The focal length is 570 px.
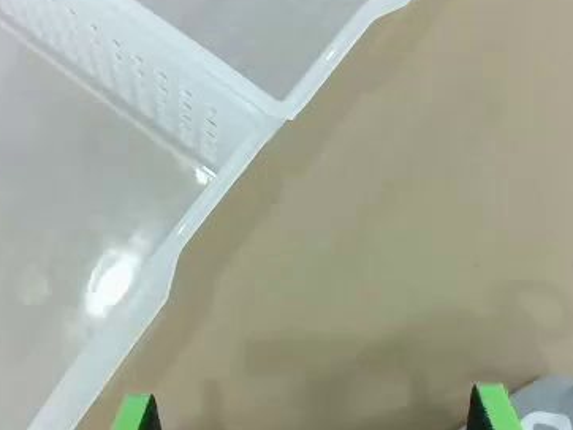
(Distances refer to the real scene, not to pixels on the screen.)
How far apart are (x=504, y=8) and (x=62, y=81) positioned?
248mm

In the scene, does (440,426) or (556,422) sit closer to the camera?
(556,422)

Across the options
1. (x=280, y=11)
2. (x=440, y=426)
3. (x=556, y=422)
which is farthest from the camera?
(x=280, y=11)

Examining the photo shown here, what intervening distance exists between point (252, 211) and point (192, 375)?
0.080 metres

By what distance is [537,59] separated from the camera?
30.4 centimetres

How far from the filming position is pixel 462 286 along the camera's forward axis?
10.76 inches

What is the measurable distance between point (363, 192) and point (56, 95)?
0.159m

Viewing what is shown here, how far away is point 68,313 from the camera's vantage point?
248mm

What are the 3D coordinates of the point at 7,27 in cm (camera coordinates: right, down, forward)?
(-14.7, -10.0, 27.0)

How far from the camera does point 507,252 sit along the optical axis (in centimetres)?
28.0

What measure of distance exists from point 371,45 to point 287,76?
5.0 centimetres

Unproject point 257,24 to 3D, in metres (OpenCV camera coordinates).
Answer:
(-0.015, -0.098, 0.285)

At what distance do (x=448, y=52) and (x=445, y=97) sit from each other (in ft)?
0.089

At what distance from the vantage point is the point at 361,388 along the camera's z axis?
258mm

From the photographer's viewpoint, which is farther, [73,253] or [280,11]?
[280,11]

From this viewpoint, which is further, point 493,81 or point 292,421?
point 493,81

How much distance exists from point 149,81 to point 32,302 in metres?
0.114

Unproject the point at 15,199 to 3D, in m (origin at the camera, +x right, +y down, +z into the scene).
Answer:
(-0.130, -0.008, 0.255)

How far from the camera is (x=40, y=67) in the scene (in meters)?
0.268

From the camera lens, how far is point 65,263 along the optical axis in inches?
9.94

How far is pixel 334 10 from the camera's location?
291 mm

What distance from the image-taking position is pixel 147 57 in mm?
217

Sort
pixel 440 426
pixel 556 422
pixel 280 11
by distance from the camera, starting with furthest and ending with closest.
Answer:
pixel 280 11, pixel 440 426, pixel 556 422
